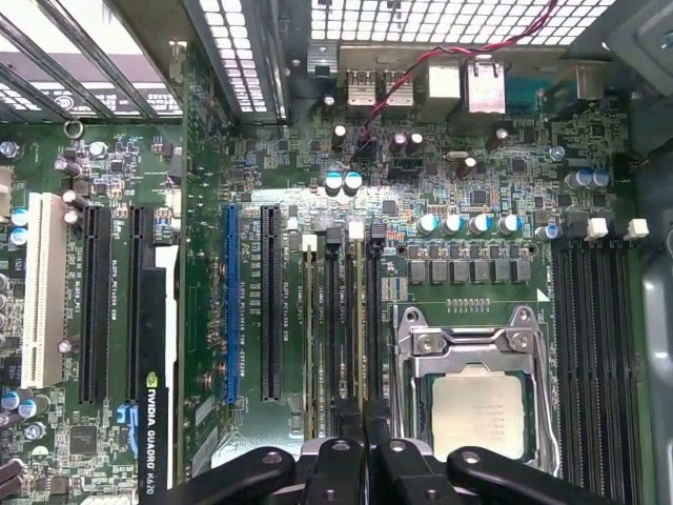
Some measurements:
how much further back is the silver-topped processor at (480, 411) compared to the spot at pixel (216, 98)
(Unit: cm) 2.8
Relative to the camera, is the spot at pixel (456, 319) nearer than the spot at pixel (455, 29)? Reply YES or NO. NO.
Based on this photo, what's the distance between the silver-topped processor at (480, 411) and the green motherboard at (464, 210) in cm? 9.6
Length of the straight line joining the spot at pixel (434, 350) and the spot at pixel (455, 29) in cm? 13.9
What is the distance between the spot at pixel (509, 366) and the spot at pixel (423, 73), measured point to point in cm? 14.1
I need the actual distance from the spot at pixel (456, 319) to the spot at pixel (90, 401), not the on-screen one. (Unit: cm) 17.1
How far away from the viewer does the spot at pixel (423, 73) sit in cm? 18.6
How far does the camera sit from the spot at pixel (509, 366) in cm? 19.5
